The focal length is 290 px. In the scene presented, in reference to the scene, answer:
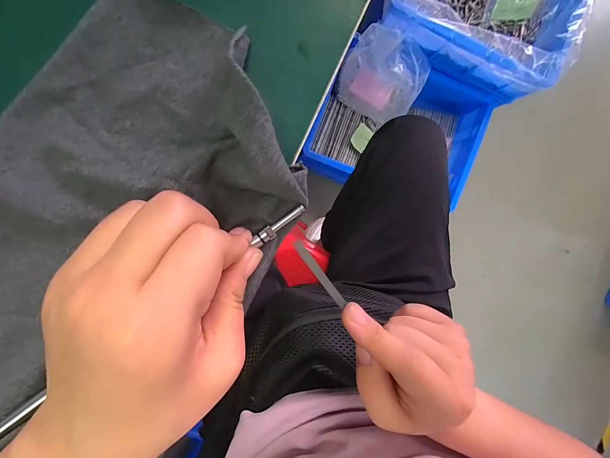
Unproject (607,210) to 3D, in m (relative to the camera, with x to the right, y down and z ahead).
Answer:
(1.033, -0.061, 1.005)

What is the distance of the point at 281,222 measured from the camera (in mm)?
153

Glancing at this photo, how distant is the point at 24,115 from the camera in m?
0.133

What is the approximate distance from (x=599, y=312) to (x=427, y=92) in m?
1.002

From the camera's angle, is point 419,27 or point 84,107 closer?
point 84,107

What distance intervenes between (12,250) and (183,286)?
10.4cm

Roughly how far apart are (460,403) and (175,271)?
0.164m

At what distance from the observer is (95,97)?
13.9cm

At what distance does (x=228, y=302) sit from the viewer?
133mm

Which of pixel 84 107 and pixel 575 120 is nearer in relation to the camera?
pixel 84 107

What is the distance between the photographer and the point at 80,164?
13.6 cm

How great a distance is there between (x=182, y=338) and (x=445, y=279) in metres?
0.400

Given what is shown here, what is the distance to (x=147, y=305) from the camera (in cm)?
9.3

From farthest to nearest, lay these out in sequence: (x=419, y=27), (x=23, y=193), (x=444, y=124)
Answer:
1. (x=444, y=124)
2. (x=419, y=27)
3. (x=23, y=193)

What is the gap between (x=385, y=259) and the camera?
406 millimetres

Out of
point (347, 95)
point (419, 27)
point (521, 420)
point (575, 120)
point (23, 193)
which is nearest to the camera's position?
point (23, 193)

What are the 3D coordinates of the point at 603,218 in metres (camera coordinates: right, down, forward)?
(1.030, -0.035, 1.013)

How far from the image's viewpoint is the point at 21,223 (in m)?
0.134

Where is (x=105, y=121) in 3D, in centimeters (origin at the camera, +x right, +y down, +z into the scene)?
(-9.6, -5.2, 14.1)

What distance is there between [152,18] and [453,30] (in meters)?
0.625

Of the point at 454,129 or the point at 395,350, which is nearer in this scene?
the point at 395,350

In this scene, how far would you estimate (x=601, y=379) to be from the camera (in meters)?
1.081

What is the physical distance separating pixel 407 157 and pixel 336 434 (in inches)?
13.81
